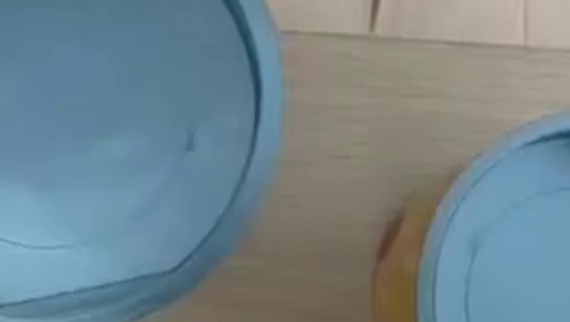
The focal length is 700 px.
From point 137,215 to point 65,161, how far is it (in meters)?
0.01

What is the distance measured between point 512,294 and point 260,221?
0.05m

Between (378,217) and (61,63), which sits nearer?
(61,63)

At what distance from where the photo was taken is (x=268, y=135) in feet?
0.31

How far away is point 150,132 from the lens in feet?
0.31

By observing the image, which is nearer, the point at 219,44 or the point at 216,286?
the point at 219,44

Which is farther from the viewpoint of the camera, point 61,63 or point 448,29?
point 448,29

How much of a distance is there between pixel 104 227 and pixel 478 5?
0.15 metres

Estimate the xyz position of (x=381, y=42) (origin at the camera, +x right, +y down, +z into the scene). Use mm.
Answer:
(20, -25, 157)

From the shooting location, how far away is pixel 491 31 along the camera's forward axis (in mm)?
207

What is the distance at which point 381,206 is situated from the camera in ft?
0.49

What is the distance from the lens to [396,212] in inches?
5.91

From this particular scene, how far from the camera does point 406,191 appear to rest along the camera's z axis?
15.1 centimetres

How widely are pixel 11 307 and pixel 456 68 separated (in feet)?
0.35

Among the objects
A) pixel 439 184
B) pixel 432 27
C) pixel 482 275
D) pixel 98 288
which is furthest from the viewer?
pixel 432 27

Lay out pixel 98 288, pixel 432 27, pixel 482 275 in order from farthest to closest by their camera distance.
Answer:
pixel 432 27, pixel 482 275, pixel 98 288

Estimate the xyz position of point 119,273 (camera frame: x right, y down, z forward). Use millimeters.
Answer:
(-23, 15, 93)

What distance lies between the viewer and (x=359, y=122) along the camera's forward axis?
15.3 centimetres

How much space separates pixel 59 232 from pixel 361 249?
0.07m

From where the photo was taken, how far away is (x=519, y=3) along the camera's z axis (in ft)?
0.69

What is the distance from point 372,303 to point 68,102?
7.9 cm

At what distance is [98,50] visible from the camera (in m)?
0.10

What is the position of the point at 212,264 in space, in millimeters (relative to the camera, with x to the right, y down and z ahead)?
(-10, 14, 91)
